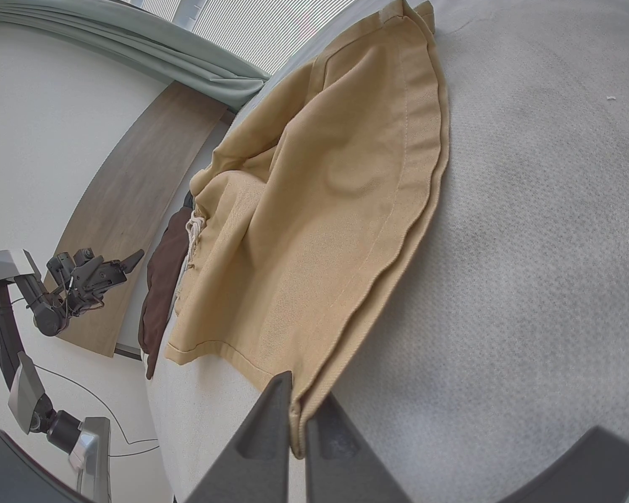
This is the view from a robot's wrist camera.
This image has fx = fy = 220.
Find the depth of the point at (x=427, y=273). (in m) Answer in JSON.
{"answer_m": 0.075}
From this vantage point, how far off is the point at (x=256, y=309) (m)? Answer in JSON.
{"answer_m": 0.138}
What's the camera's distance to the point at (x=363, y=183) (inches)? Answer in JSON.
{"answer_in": 4.4}
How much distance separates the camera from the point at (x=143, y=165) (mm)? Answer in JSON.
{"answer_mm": 828}
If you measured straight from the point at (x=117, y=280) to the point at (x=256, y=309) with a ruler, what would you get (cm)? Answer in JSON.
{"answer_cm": 37.0}
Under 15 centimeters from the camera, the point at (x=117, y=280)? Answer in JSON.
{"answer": false}
